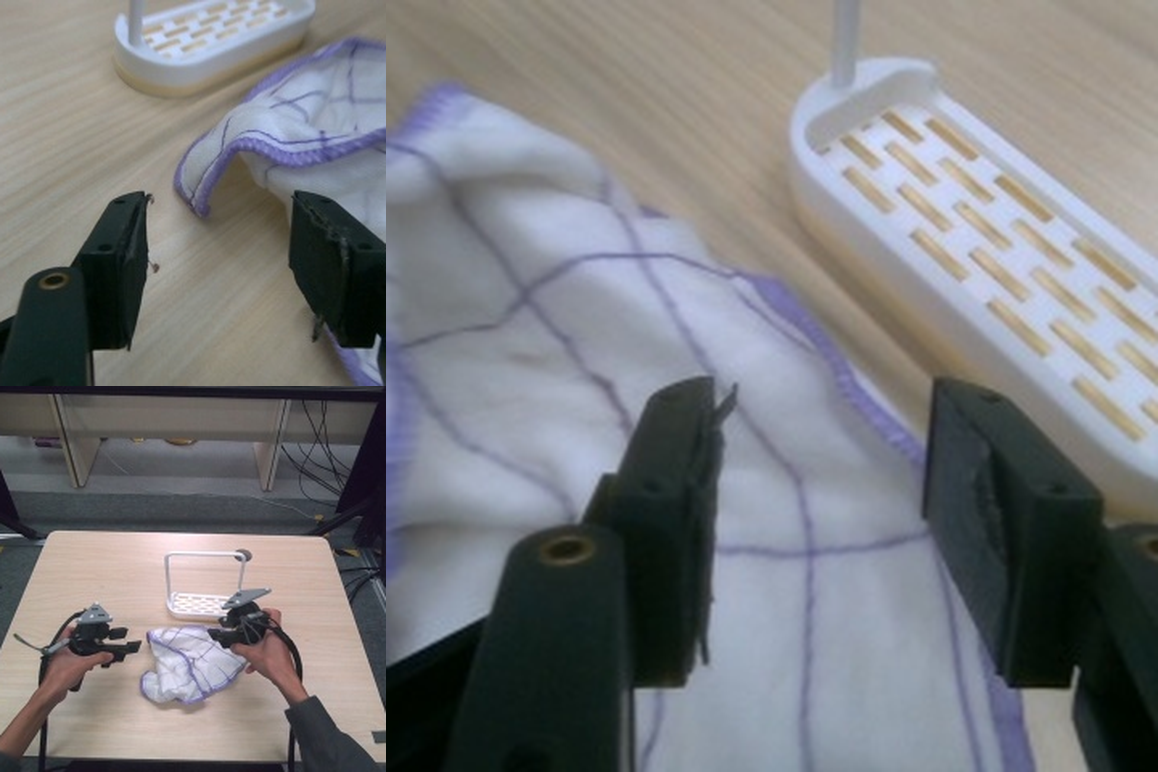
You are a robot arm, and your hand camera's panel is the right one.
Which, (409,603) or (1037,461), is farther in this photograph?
(409,603)

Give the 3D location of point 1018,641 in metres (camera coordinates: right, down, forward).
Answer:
(0.026, 0.027, 0.075)

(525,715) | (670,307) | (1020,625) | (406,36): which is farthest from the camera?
(406,36)

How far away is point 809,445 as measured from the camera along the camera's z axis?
17.1 centimetres

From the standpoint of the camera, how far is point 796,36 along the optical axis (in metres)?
0.268

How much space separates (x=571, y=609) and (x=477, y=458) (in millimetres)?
117

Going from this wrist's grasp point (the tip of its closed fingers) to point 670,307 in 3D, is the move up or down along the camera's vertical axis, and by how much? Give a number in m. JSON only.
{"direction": "up", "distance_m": 0.027}

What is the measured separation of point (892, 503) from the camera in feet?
0.561

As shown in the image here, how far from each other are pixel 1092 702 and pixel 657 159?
0.212 metres

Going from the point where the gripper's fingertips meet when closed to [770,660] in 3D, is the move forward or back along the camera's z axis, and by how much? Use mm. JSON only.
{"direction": "forward", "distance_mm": 37}

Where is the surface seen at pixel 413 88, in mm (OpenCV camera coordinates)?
(-131, -109, 252)

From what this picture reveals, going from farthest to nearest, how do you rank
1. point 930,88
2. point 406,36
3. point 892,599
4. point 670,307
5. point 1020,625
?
point 406,36
point 930,88
point 670,307
point 892,599
point 1020,625

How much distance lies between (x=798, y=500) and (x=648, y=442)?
0.099 m

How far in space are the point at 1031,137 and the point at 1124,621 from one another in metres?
0.219

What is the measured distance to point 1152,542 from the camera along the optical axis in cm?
6.9

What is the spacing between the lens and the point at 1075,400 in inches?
6.64

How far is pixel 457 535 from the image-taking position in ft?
0.522

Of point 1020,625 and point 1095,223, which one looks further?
point 1095,223

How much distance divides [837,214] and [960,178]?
0.151 feet

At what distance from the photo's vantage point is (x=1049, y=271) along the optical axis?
202mm

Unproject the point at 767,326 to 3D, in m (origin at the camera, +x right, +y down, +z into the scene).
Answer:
(-0.001, -0.015, 0.181)

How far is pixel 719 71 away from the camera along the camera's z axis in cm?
25.8

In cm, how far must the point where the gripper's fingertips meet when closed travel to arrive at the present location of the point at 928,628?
4.8

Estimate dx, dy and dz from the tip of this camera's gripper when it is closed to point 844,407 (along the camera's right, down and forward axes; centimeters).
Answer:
(1.1, -0.2, 5.5)

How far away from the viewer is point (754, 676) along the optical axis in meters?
0.147

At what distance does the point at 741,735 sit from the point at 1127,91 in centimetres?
25.2

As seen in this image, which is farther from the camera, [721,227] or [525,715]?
[721,227]
